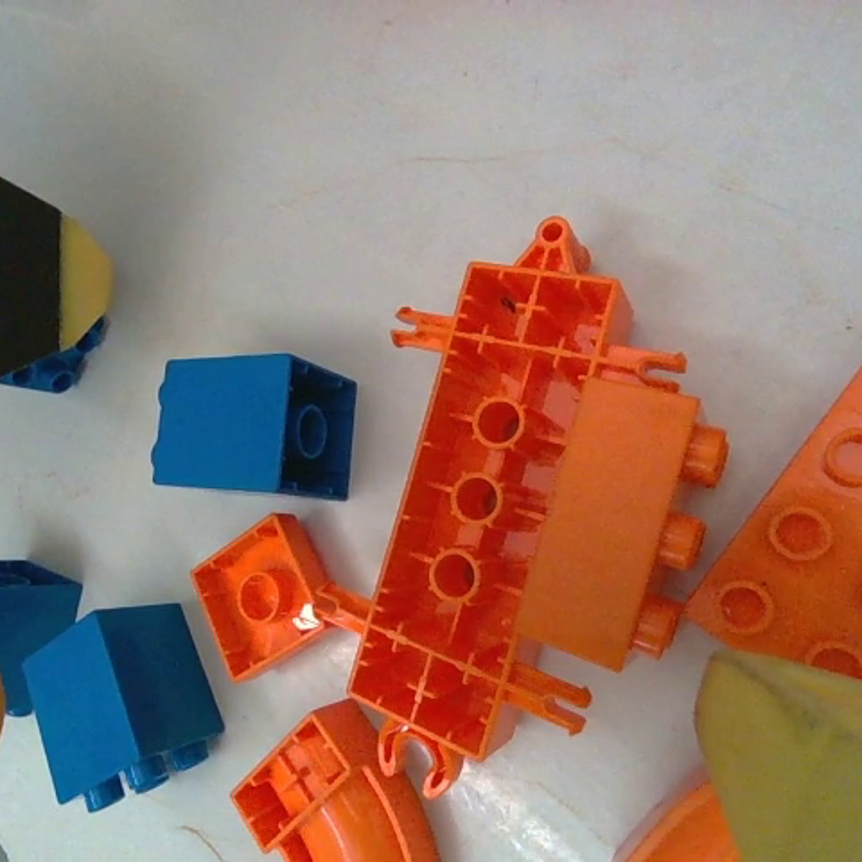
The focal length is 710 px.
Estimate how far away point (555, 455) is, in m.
0.151
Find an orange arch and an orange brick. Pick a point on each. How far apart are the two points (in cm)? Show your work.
Orange arch: pixel (325, 798), depth: about 15.3 cm
Orange brick: pixel (613, 521), depth: about 11.9 cm
Difference across the image: about 8.1 cm
Depth difference = 15.3 - 11.9 = 3.4 cm
Distance = sqrt(difference across the image^2 + depth difference^2) = sqrt(8.1^2 + 3.4^2) = 8.8 cm
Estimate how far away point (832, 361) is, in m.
0.133
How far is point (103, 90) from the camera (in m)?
0.259
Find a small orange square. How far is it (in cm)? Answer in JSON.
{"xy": [263, 593], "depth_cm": 18.1}
